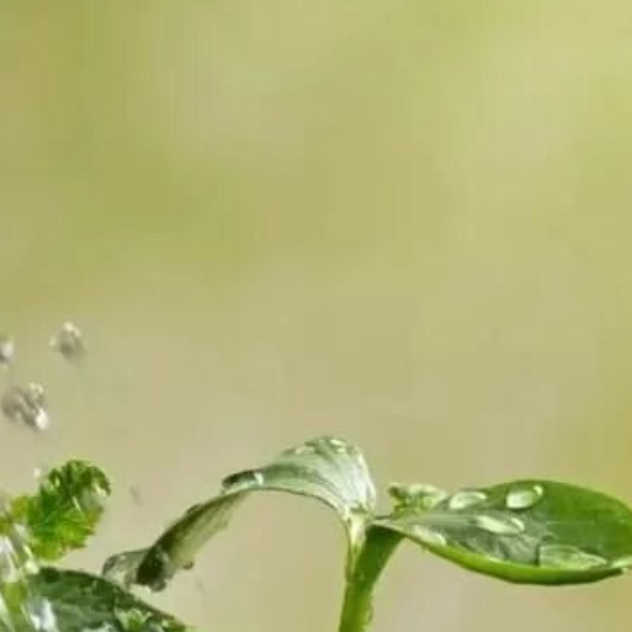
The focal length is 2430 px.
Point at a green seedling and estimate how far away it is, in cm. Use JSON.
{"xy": [426, 520], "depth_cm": 32.3}
